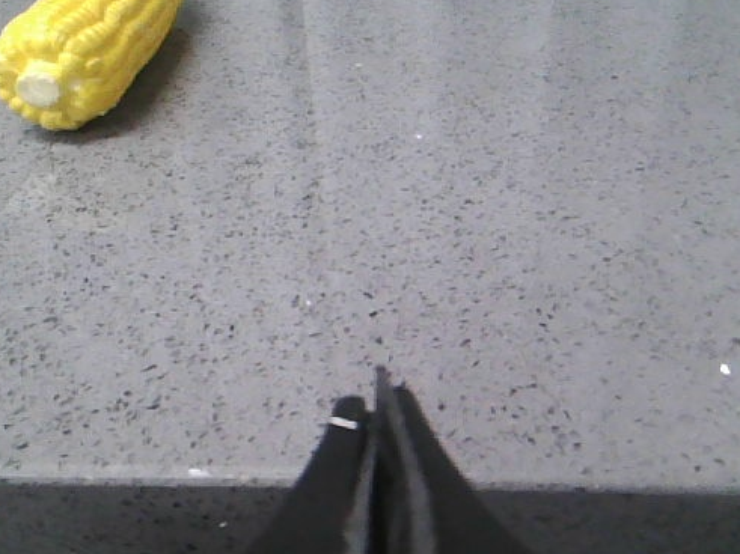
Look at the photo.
[request] Distance from camera to the surface at column 543, row 157: does it exceed 500 millimetres?
[reply] No.
[request] Estimate the camera's range to the surface at column 600, row 261.
[reply] Roughly 225 millimetres.
[request] Tell me how far into the scene the surface at column 694, row 127 sits, measured from the camera.
[reply] Roughly 289 millimetres.
[request] Who is nearer to the camera, the surface at column 473, row 45 or the surface at column 501, row 446?
[reply] The surface at column 501, row 446.
[request] Please identify which of the surface at column 648, row 523 and the surface at column 391, row 244 is nearest the camera.
[reply] The surface at column 648, row 523.
[request] how far away is the surface at column 694, row 127 from the surface at column 501, row 446
[reply] Roughly 180 millimetres.
[request] I'd like to know the distance between the surface at column 648, row 523 and the surface at column 391, row 244.
[reply] Roughly 109 millimetres.
